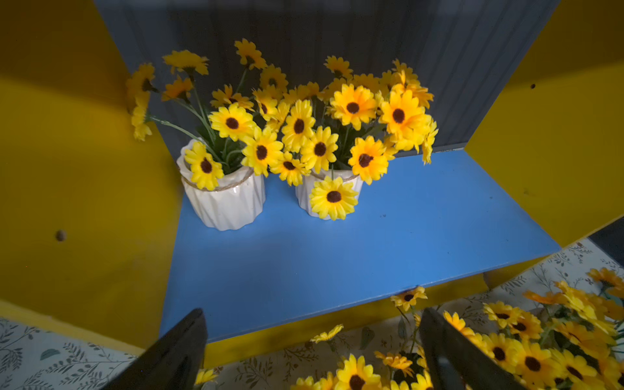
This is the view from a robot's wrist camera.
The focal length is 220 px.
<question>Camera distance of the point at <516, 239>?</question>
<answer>The point at <516, 239> sits 29.2 centimetres from the camera.</answer>
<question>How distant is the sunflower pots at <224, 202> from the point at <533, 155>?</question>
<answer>The vector from the point at <533, 155> to the sunflower pots at <224, 202> has a length of 42.3 centimetres.</answer>
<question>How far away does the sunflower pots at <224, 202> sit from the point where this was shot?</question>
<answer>From the lens, the sunflower pots at <224, 202> are about 23.9 centimetres away.</answer>
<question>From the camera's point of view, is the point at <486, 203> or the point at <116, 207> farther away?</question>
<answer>Between the point at <116, 207> and the point at <486, 203>, the object deeper in the scene is the point at <486, 203>.</answer>
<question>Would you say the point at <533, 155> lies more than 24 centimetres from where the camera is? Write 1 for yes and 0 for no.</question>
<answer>1</answer>
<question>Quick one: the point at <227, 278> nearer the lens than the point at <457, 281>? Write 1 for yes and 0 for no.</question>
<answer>1</answer>
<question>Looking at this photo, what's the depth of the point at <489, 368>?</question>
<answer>The image puts the point at <489, 368> at a depth of 6.2 centimetres.</answer>
